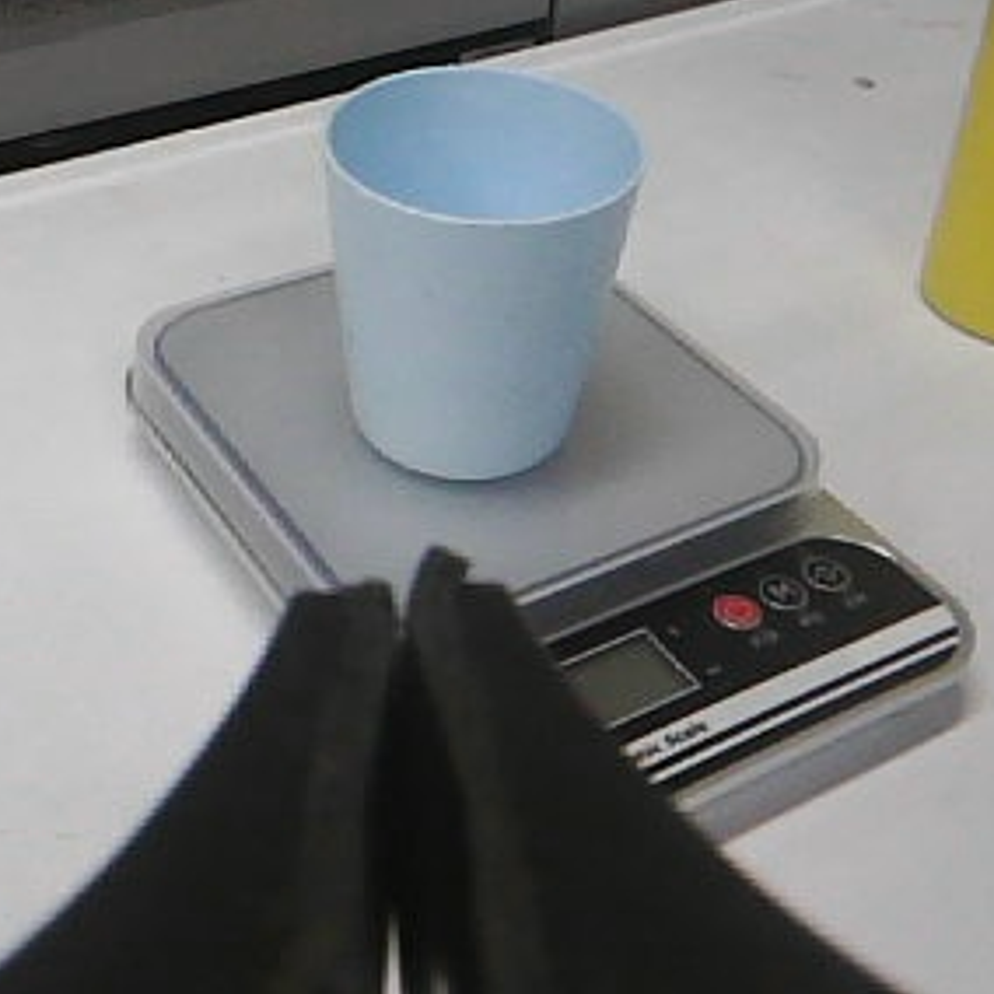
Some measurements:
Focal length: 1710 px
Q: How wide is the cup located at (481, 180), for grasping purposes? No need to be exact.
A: about 6 centimetres
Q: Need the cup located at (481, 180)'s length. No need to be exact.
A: about 10 centimetres
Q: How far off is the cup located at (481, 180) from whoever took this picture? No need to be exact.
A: about 44 centimetres
